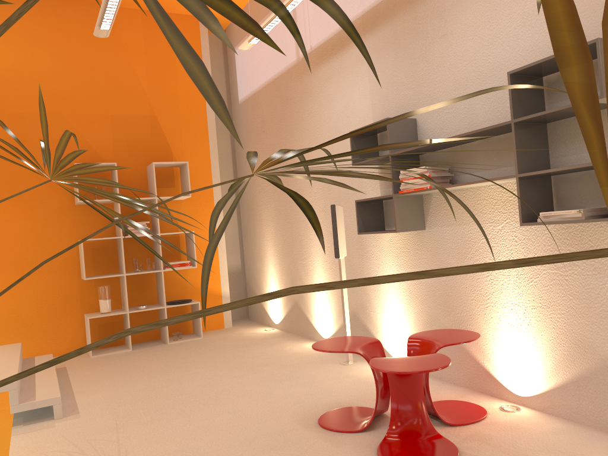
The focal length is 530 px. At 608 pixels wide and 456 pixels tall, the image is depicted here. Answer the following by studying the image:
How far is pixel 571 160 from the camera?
2.68m

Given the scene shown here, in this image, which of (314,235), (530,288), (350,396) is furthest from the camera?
(314,235)

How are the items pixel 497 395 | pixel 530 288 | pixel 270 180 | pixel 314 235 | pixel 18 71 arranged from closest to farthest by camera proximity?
pixel 270 180 → pixel 530 288 → pixel 497 395 → pixel 314 235 → pixel 18 71

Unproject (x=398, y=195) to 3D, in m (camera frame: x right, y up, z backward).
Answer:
(0.64, 0.22, -3.55)

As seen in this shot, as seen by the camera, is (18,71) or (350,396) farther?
(18,71)

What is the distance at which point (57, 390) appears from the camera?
369 centimetres

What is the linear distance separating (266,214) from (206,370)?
2.21m

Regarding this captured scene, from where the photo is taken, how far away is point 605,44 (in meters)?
0.44

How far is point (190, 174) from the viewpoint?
20.8 ft

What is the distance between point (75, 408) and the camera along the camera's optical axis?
3726mm

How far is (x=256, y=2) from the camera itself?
6002 millimetres

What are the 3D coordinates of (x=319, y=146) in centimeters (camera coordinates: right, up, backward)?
(3, 16, -105)

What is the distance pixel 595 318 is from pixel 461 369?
107 cm

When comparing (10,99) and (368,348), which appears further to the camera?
(10,99)

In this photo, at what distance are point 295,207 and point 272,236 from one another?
28.1 inches

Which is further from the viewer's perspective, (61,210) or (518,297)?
(61,210)

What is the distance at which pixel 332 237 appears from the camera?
487 centimetres

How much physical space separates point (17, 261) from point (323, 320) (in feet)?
10.6

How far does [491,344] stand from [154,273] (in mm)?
4066

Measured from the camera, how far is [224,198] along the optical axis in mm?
1310

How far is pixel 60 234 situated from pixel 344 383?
11.9ft

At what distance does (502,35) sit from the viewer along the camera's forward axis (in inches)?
118

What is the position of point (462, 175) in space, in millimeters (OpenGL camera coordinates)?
(1012, 335, -3356)
